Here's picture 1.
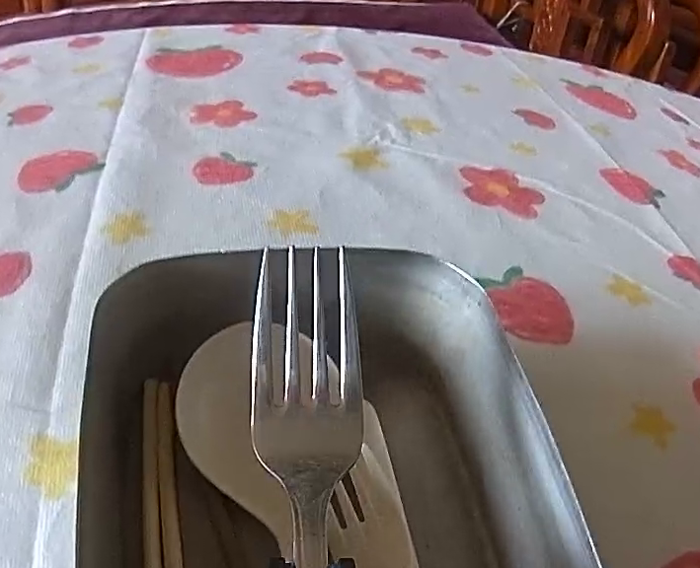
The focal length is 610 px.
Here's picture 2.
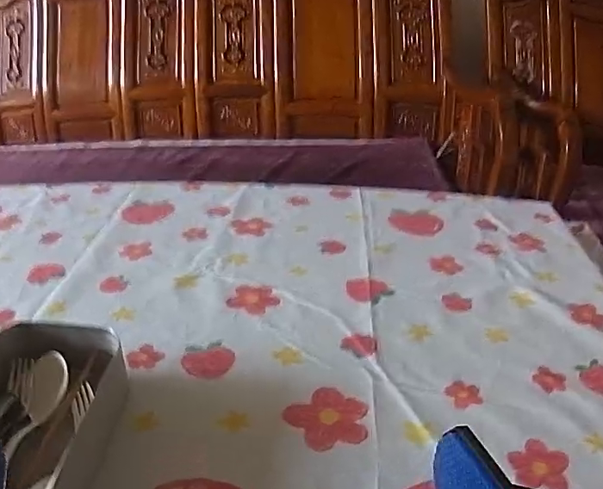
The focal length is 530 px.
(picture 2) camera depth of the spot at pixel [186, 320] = 20.6 inches
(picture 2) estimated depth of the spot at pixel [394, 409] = 16.7 inches
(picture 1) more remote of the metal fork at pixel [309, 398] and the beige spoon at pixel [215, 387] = the beige spoon
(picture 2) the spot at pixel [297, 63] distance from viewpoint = 54.7 inches
